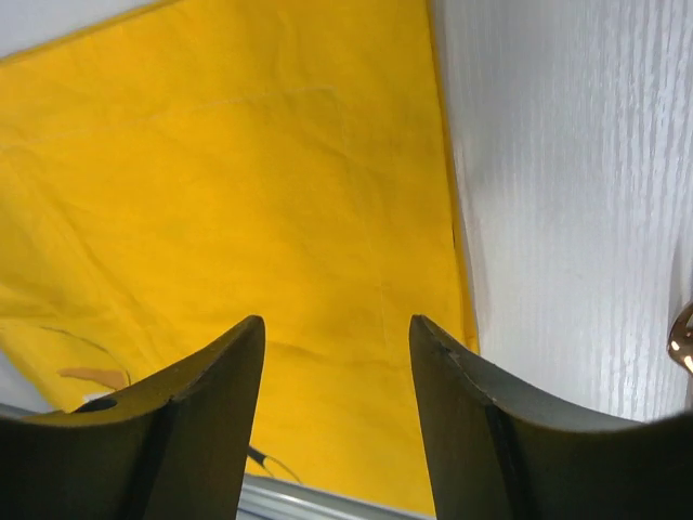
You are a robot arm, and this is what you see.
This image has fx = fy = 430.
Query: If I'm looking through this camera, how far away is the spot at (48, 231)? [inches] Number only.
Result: 12
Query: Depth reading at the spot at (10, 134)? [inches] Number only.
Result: 10
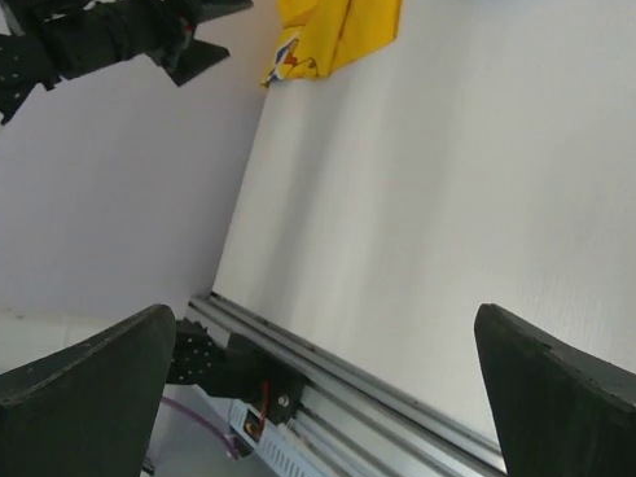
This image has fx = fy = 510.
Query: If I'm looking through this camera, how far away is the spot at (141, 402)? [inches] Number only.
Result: 5
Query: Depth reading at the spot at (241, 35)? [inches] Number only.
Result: 36
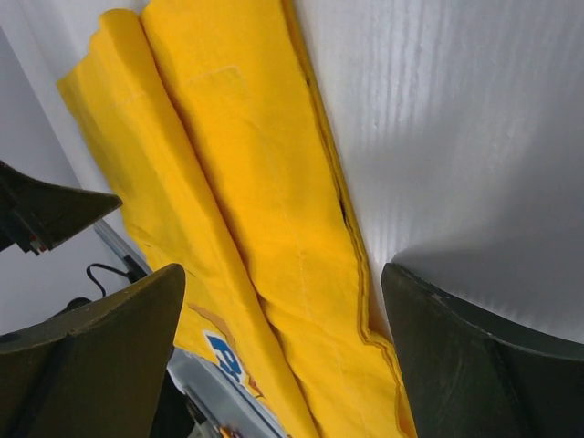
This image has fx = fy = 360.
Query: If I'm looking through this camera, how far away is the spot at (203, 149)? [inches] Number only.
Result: 8
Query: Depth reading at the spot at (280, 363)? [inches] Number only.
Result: 11
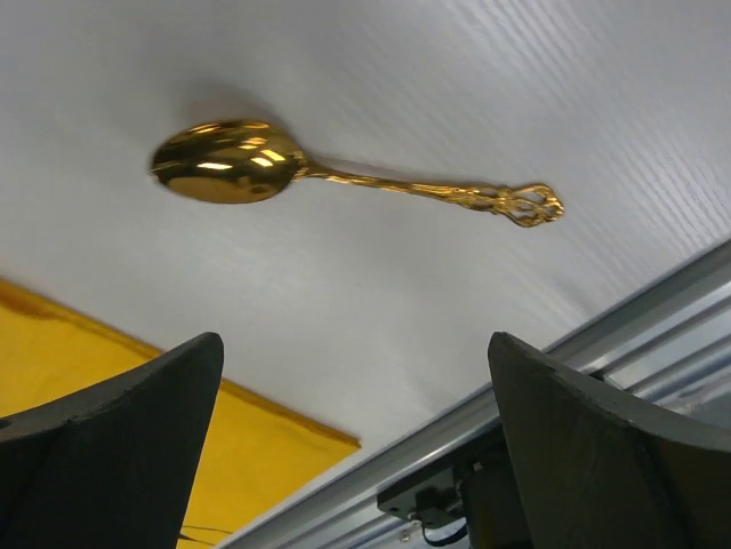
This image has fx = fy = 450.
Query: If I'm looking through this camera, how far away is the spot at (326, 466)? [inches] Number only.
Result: 13
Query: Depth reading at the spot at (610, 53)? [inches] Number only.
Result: 6
